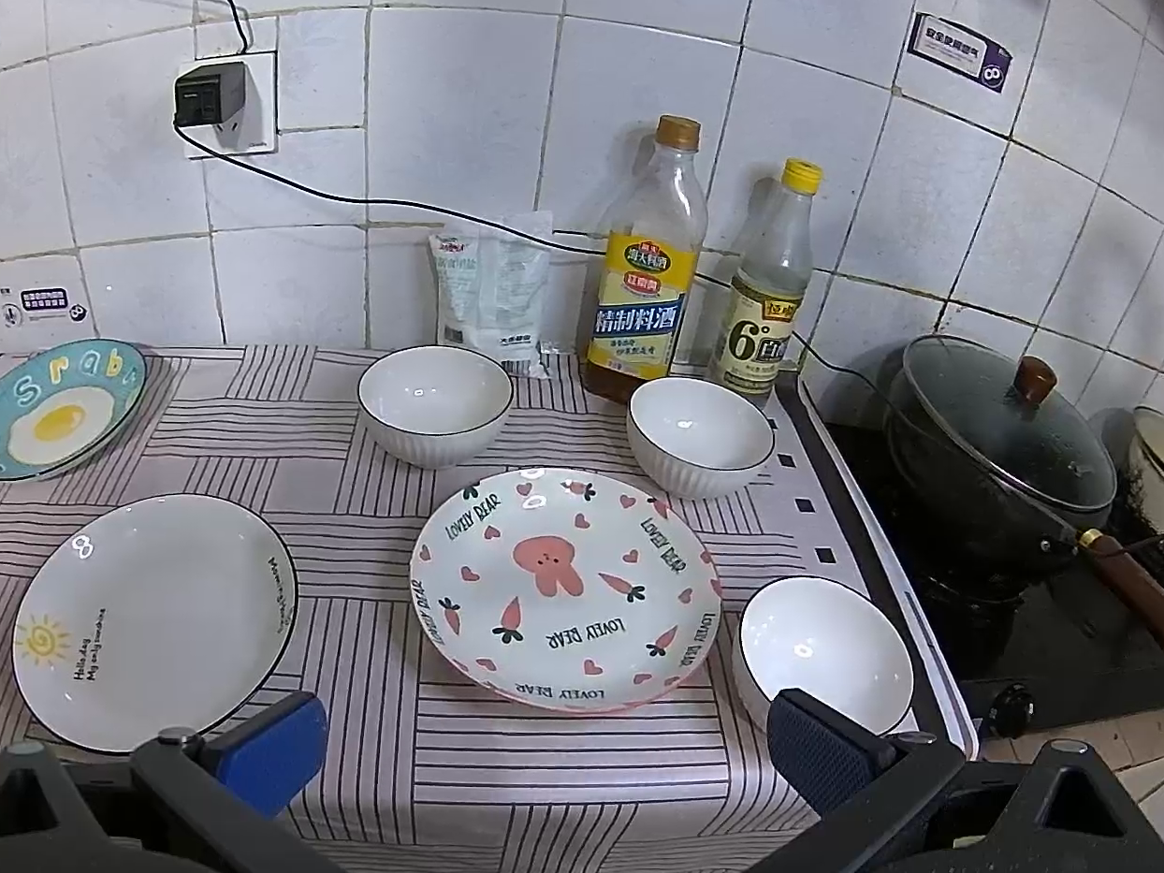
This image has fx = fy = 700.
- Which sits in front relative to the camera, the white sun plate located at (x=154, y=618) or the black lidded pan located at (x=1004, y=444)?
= white sun plate
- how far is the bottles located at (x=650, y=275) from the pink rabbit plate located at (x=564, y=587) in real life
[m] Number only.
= 0.267
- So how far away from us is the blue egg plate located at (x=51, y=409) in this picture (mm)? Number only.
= 531
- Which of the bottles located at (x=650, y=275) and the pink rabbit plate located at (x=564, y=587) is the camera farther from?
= bottles
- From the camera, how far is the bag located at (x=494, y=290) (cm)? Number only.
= 56.8
